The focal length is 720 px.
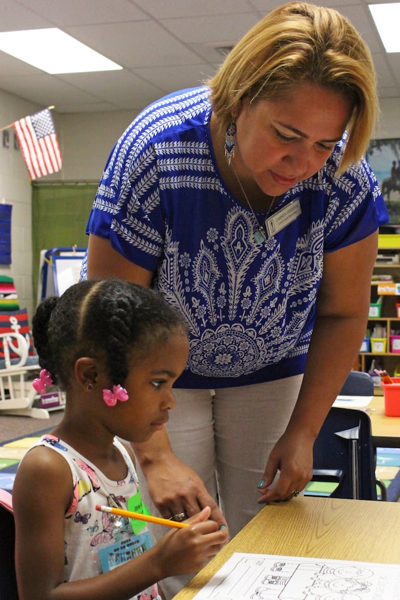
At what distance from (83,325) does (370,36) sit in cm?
494

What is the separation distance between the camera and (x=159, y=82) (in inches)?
267

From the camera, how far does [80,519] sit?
3.34ft

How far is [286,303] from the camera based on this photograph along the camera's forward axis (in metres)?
1.29

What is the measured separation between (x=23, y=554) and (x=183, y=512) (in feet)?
0.77

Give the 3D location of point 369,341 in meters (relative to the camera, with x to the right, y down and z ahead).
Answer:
(1.61, 0.40, 6.87)

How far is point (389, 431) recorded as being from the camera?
2092 mm

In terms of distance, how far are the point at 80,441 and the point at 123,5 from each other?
4.25m

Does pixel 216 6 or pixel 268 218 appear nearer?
pixel 268 218

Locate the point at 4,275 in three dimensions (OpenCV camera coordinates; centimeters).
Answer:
(-191, -24, 707)

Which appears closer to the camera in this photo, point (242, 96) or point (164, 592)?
point (242, 96)

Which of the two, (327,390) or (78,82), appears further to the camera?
(78,82)

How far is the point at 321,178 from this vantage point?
123 centimetres

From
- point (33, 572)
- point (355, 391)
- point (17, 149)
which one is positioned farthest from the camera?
point (17, 149)

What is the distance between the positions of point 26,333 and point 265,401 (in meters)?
4.93

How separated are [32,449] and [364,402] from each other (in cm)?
185

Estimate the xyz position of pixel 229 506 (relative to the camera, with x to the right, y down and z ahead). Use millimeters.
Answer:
(59, 408, 1428)

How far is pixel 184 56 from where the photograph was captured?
19.4 feet

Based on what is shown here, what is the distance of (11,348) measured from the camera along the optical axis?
5.80 metres

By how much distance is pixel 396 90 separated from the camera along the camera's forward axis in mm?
7012

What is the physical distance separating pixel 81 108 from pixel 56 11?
9.66 ft

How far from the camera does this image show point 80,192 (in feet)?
25.8

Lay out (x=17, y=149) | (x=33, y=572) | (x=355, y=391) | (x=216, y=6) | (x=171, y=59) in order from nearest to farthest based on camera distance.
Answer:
(x=33, y=572)
(x=355, y=391)
(x=216, y=6)
(x=171, y=59)
(x=17, y=149)
